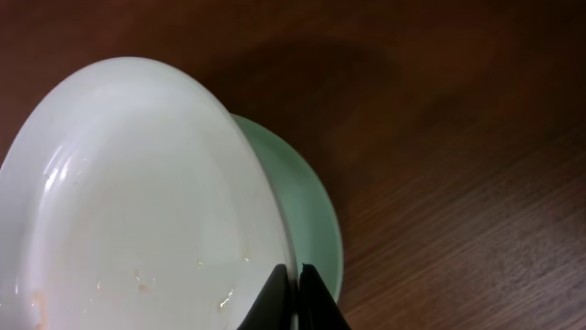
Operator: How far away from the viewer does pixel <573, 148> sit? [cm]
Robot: 20.4 cm
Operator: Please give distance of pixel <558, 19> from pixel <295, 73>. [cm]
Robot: 17.9 cm
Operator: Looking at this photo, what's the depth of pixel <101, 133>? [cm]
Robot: 13.3 cm
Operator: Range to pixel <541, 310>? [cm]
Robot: 20.3 cm
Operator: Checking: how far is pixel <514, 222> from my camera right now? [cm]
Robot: 20.4 cm
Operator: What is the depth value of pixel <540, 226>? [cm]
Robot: 20.4 cm
